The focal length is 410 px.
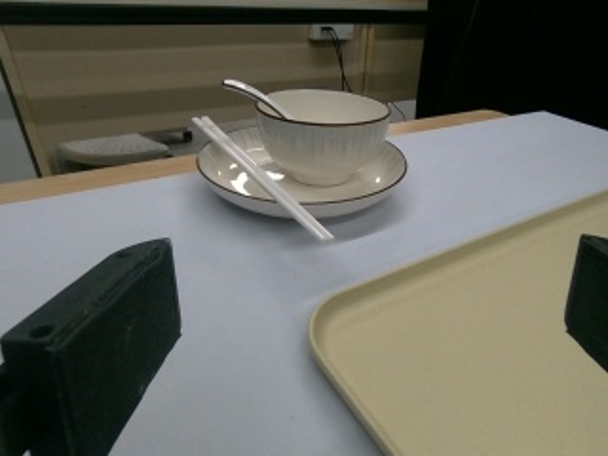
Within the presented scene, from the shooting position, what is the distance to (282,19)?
1153mm

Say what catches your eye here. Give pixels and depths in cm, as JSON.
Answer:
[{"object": "bowl", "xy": [323, 133], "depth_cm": 30.6}]

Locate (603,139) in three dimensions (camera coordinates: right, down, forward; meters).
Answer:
(0.406, -0.120, 0.531)

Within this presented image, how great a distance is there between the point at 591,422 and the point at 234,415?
15.8 cm

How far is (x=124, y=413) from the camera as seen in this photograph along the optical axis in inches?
2.84

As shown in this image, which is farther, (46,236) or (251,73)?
(251,73)

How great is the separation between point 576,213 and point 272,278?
0.874ft

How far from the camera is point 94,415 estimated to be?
0.064 m

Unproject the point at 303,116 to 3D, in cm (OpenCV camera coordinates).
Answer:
(0.0, -10.4, 38.7)

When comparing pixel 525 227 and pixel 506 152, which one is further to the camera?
pixel 506 152

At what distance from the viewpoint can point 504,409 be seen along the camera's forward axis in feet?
0.591

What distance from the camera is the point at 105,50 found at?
1.162 metres

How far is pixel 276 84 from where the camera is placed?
1469 millimetres

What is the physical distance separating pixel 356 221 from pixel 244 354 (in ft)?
0.502

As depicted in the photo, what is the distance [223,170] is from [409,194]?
0.169 meters

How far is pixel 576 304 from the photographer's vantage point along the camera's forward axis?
0.086m

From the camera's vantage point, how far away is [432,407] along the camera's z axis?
0.181 meters

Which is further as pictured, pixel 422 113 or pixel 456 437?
pixel 422 113
